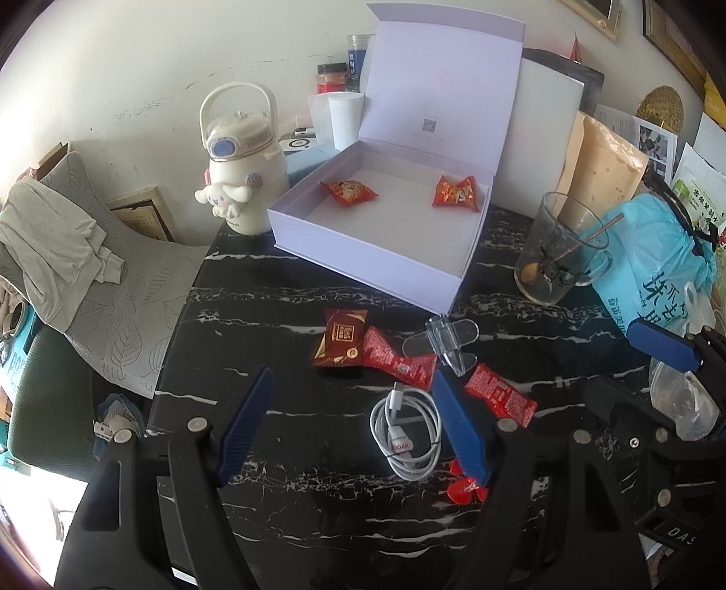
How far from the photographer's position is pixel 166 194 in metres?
0.69

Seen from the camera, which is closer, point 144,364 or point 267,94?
point 267,94

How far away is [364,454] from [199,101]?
755mm

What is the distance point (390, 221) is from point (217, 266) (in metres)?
0.23

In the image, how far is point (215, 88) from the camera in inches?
18.06

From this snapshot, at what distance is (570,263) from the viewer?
20.6 centimetres

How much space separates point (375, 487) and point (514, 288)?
25.8 centimetres

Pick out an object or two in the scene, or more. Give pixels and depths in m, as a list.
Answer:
- black marble tabletop (295, 499): 0.172 m
- open lavender box (363, 248): 0.258 m

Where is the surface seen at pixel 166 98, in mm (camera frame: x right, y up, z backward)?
(-471, 486, -451)

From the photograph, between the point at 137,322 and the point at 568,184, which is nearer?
the point at 568,184

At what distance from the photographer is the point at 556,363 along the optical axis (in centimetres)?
23.0

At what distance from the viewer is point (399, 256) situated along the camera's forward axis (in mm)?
243

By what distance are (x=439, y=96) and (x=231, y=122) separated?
28.1cm

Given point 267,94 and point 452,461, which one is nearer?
point 452,461

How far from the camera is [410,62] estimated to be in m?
0.30

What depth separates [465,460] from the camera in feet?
0.23

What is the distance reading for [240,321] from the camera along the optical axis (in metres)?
0.27

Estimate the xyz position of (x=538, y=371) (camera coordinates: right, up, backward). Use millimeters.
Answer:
(186, -80, -228)
